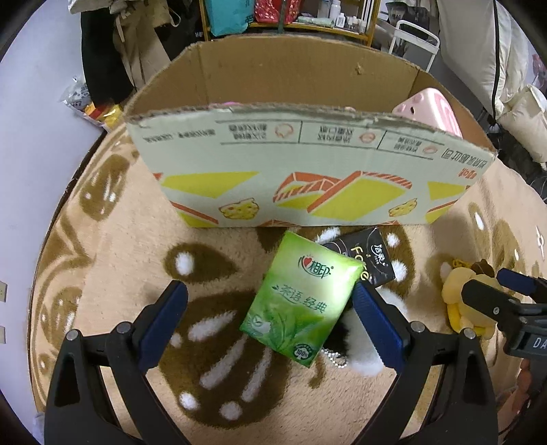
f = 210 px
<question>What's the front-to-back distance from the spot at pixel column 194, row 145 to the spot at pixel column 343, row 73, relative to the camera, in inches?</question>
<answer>3 inches</answer>
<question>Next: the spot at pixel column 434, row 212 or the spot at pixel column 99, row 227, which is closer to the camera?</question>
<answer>the spot at pixel column 434, row 212</answer>
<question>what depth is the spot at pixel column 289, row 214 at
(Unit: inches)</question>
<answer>6 inches</answer>
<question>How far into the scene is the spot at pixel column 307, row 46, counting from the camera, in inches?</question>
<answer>6 inches</answer>
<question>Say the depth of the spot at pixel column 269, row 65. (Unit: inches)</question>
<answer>7 inches</answer>
